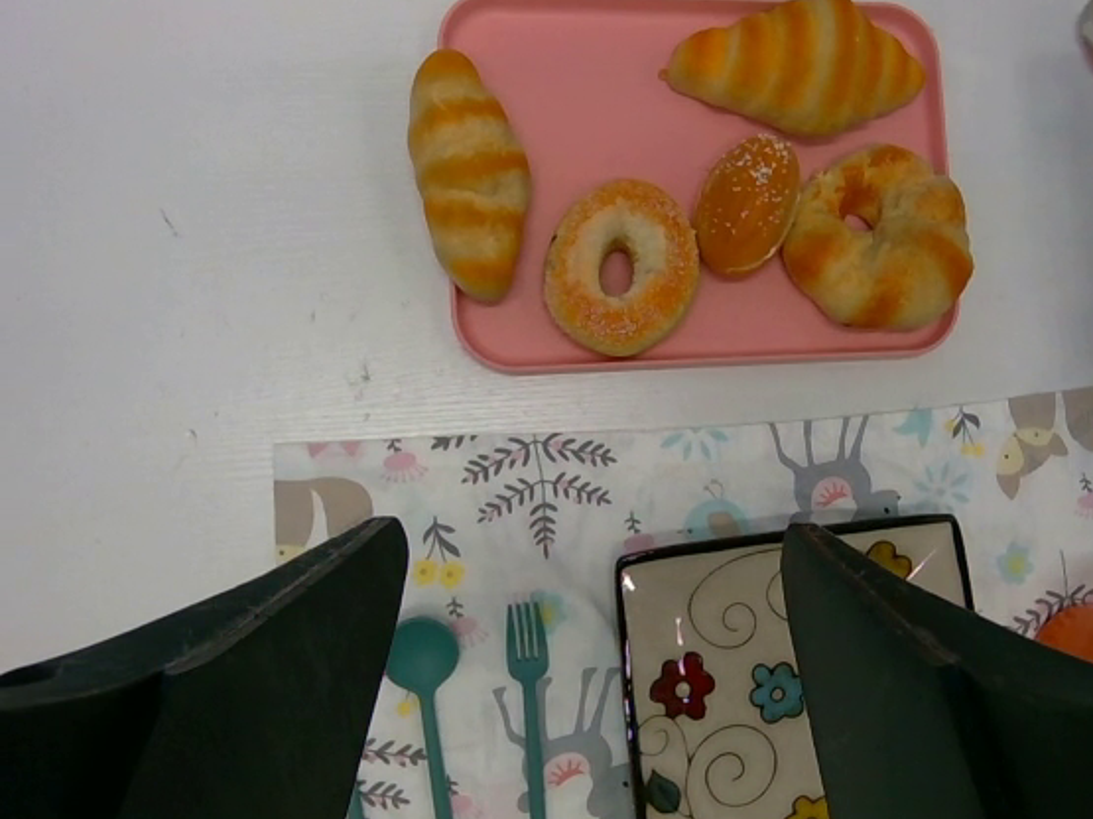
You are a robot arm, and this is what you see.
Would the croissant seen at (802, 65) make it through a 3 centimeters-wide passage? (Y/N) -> N
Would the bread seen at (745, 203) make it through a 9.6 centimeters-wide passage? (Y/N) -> Y
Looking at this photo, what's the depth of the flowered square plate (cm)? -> around 43.9 centimeters
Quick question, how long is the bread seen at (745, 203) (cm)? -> around 8.0 centimeters
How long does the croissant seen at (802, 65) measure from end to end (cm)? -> around 11.6 centimeters
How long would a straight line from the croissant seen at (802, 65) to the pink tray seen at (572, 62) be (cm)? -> around 13.2 centimeters
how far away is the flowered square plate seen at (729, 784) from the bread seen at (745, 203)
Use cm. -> around 32.6 centimeters
